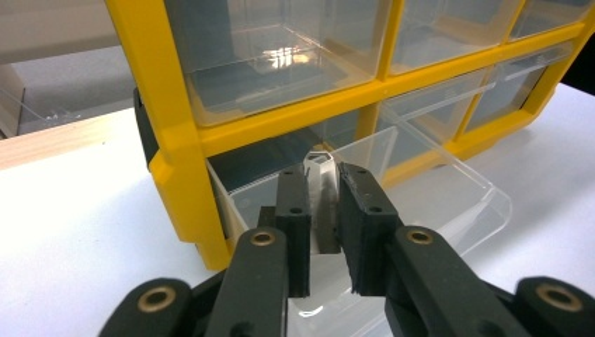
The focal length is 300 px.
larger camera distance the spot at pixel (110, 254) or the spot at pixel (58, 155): The spot at pixel (58, 155).
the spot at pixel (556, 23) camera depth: 26 cm.
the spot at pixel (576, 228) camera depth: 26 cm.
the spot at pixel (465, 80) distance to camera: 23 cm.
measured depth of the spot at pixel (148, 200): 27 cm.
